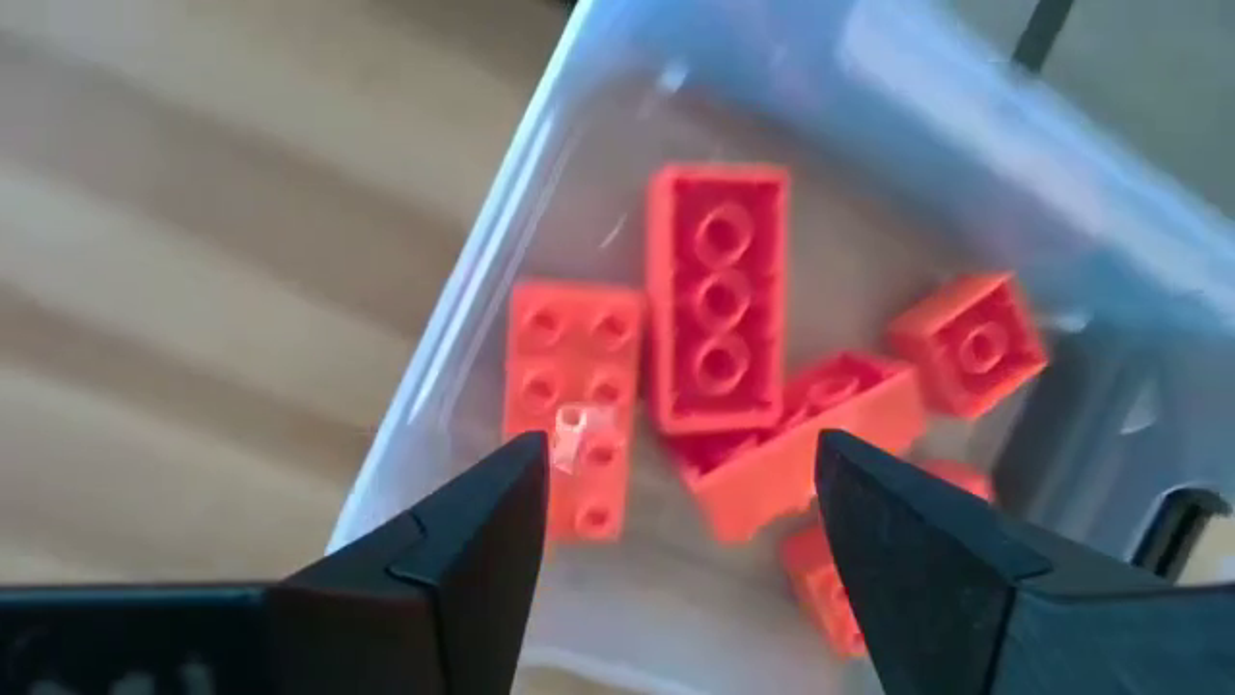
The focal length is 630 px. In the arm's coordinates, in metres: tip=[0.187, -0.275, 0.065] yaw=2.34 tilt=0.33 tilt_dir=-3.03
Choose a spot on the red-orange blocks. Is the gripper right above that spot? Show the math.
Red-orange blocks: at (718, 317)
Where the gripper would land: (641, 412)
Offset right in the image ~ 0.019 m
Offset up in the image ~ 0.022 m
Image right, in the arm's axes = (cos(yaw), sin(yaw)) = (cos(2.34), sin(2.34)) = (-0.696, 0.718)
Image up, in the arm's axes = (-sin(yaw), cos(yaw)) = (-0.718, -0.696)
Move = offset right * image right + offset up * image up = 0.019 * (-0.696, 0.718) + 0.022 * (-0.718, -0.696) = (-0.029, -0.002) m
New position = tip + move = (0.187, -0.275) + (-0.029, -0.002) = (0.158, -0.277) m
Distance to move = sqrt((-0.029)**2 + (-0.002)**2) = 0.029 m
Lined up (within 0.02 m)? 0.029 >= 0.02, so no
